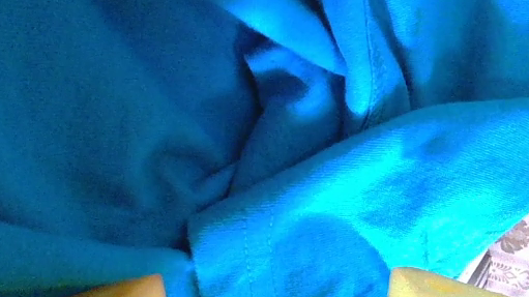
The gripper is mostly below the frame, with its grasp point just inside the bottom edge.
> What is the fingertip distance to the blue cloth at (266, 100)?
From the fingertips, the distance to the blue cloth at (266, 100) comes to 4.8 centimeters.
